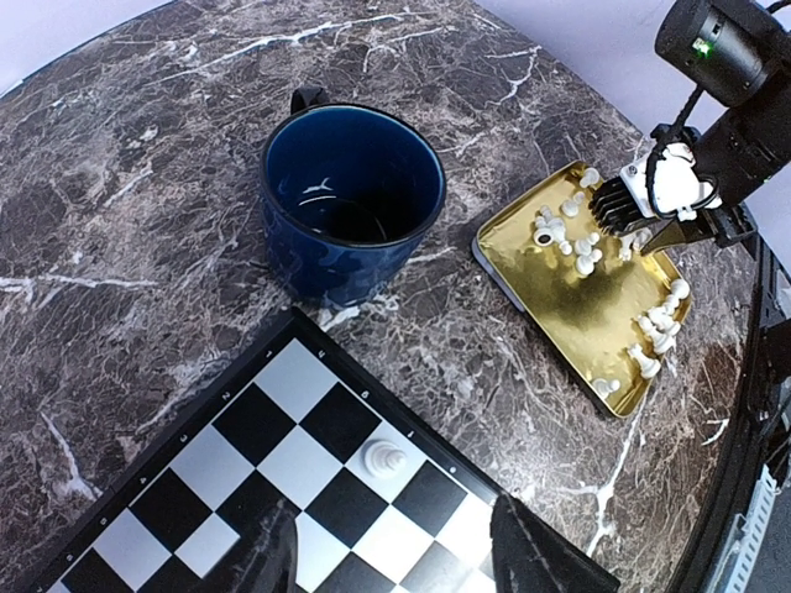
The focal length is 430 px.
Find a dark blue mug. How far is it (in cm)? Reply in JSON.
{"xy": [352, 182], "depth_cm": 25.6}
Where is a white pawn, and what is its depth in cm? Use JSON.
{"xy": [649, 365], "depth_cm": 27.7}
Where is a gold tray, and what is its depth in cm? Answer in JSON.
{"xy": [588, 314], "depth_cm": 29.8}
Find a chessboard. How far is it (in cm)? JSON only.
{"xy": [278, 431], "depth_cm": 20.2}
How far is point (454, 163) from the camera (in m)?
0.324
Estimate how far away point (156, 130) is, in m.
0.271
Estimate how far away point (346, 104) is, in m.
0.206
